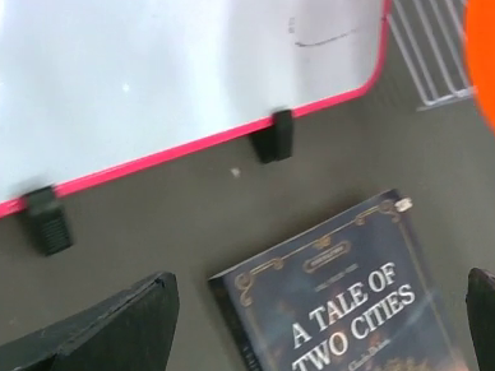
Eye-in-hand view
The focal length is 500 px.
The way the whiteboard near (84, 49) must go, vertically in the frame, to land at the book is down.
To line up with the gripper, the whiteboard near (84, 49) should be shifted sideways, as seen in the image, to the right.
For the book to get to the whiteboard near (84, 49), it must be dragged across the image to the left.
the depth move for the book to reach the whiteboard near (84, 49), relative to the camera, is closer
